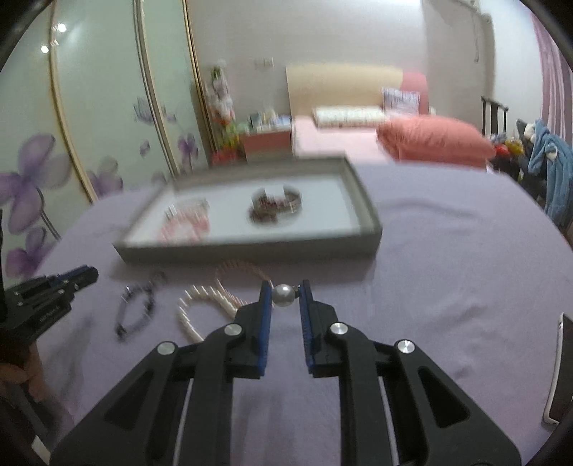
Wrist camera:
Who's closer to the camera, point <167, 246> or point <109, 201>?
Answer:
point <167, 246>
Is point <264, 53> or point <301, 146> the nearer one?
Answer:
point <301, 146>
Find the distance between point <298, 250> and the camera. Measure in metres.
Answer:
0.21
